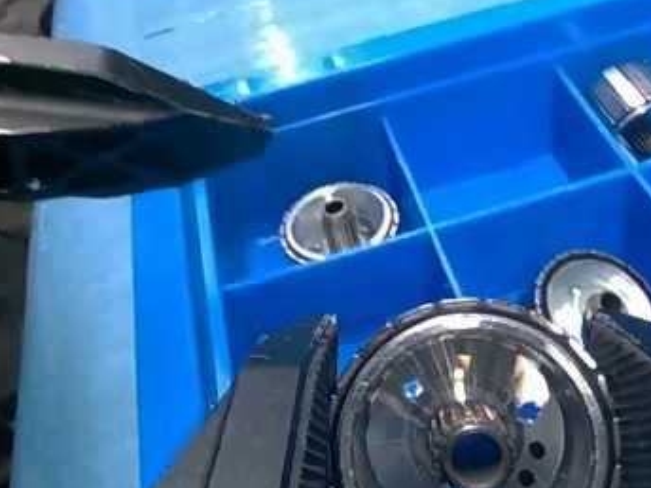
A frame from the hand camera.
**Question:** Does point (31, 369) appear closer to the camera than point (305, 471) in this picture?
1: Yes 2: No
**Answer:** 2

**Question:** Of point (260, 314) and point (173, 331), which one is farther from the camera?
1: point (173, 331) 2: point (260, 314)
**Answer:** 2

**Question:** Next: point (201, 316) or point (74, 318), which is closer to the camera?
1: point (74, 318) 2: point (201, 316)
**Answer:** 2

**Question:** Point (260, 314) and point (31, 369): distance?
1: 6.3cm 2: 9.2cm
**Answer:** 2

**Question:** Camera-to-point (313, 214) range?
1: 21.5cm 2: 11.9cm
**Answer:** 1

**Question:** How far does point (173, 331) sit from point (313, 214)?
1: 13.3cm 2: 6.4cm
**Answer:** 2

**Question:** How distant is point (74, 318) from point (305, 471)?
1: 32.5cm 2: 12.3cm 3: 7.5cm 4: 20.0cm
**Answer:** 4

